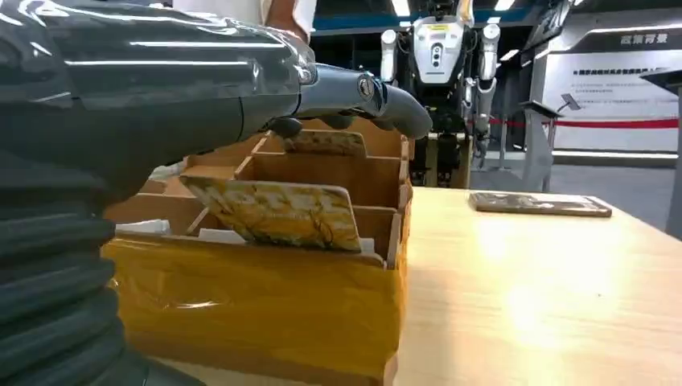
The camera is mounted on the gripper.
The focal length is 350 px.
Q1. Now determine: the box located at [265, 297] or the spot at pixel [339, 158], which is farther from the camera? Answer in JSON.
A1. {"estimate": "spot at pixel [339, 158]"}

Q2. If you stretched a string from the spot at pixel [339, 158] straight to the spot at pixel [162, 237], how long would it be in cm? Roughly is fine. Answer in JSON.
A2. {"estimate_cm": 10}

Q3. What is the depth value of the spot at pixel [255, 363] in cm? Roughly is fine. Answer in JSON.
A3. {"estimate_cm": 17}

